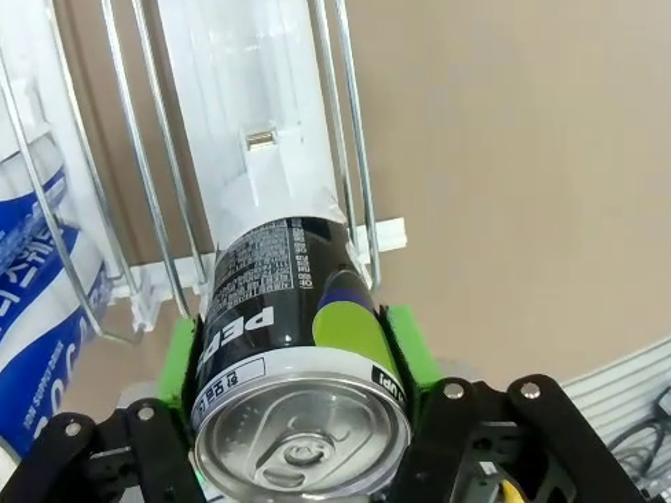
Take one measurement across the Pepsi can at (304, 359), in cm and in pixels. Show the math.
Physical size: about 5.4 cm
Opposite edges: (195, 359), (403, 359)
Size in pixels = 403 - 195 = 208 px
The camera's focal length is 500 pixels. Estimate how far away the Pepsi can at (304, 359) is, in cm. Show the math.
Depth = focal length * physical size / size in pixels = 500 * 5.4 / 208 = 13.0 cm
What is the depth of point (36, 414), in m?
0.139
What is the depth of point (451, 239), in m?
0.264
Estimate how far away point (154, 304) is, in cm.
25.2
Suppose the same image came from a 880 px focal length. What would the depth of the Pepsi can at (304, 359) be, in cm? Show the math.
Depth = focal length * physical size / size in pixels = 880 * 5.4 / 208 = 22.8 cm
